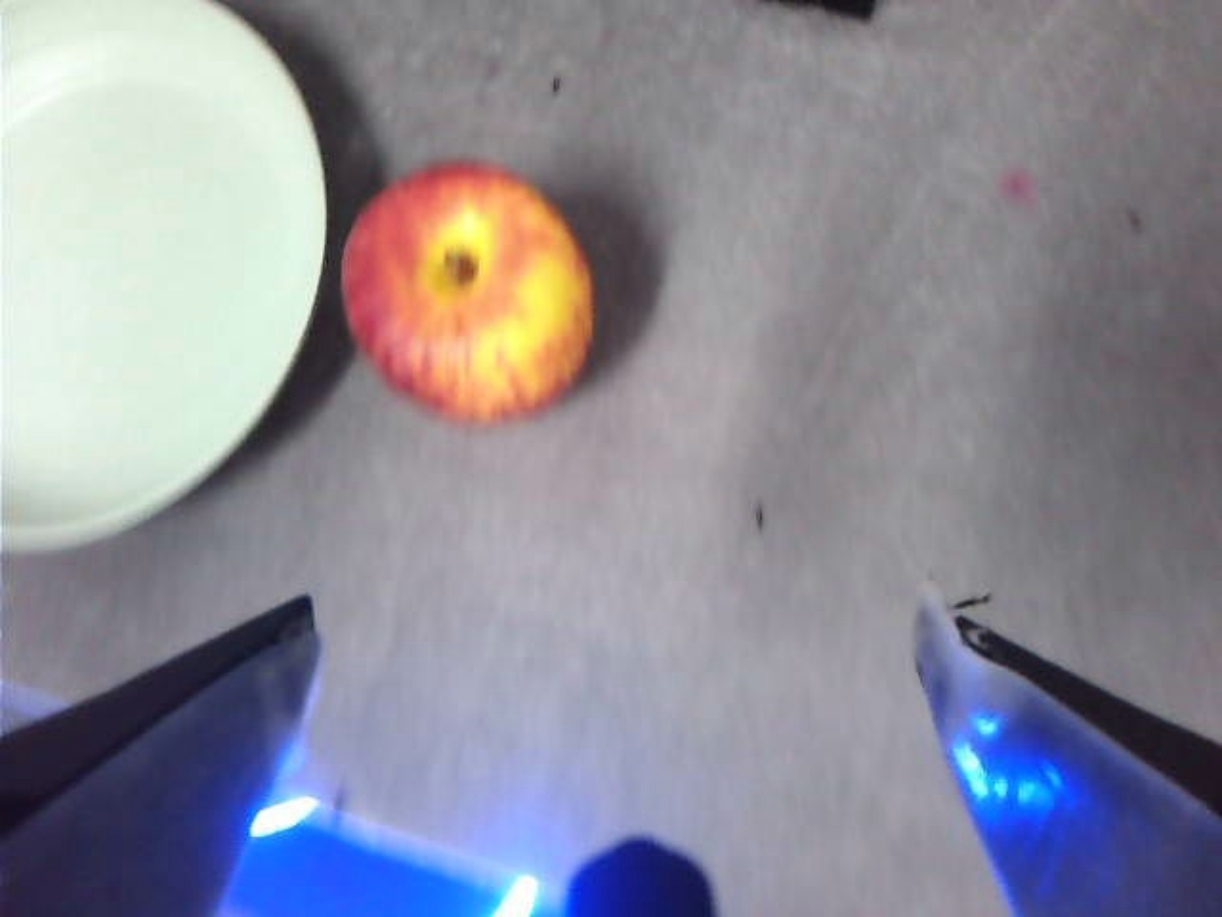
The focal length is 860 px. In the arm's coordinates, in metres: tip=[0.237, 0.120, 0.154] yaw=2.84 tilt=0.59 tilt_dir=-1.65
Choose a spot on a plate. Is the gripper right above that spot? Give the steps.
Plate: pixel (167, 205)
Going straight down, the gripper lands at: (684, 627)
Gap right in the image ≈ -0.191 m
Gap up in the image ≈ 0.151 m
Image right, in the arm's axes = (cos(yaw), sin(yaw)) = (cos(2.84), sin(2.84)) = (-0.955, 0.297)
Image up, in the arm's axes = (-sin(yaw), cos(yaw)) = (-0.297, -0.955)
Move = gap right × image right + gap up × image up = -0.191 × (-0.955, 0.297) + 0.151 × (-0.297, -0.955) = (0.138, -0.201) m
Goal = tip + move = (0.237, 0.120) + (0.138, -0.201) = (0.375, -0.081) m
Distance to move = √(0.138² + (-0.201)²) = 0.244 m
Lined up (within 0.02 m)? 0.244 ≥ 0.02, so no
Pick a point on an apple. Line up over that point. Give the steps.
Apple: pixel (468, 300)
Going straight down, the gripper lands at: (684, 627)
Gap right in the image ≈ -0.056 m
Gap up in the image ≈ 0.087 m
Image right, in the arm's axes = (cos(yaw), sin(yaw)) = (cos(2.84), sin(2.84)) = (-0.955, 0.297)
Image up, in the arm's axes = (-sin(yaw), cos(yaw)) = (-0.297, -0.955)
Move = gap right × image right + gap up × image up = -0.056 × (-0.955, 0.297) + 0.087 × (-0.297, -0.955) = (0.028, -0.100) m
Goal = tip + move = (0.237, 0.120) + (0.028, -0.100) = (0.265, 0.020) m
Distance to move = √(0.028² + (-0.100)²) = 0.104 m
Lined up to begin with (within 0.02 m)? 0.104 ≥ 0.02, so no
